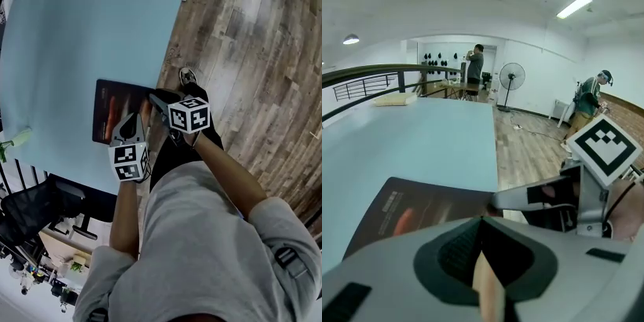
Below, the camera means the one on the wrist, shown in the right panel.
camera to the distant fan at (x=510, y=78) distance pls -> Approximately 2.93 m
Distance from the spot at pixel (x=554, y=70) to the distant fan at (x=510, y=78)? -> Approximately 1.44 m
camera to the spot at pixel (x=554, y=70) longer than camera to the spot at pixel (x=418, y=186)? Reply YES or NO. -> YES
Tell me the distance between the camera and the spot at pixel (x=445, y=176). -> Approximately 0.20 m
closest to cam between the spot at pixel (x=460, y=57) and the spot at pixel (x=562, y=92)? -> The spot at pixel (x=562, y=92)
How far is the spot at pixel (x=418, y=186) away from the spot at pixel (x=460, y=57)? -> Approximately 6.09 m
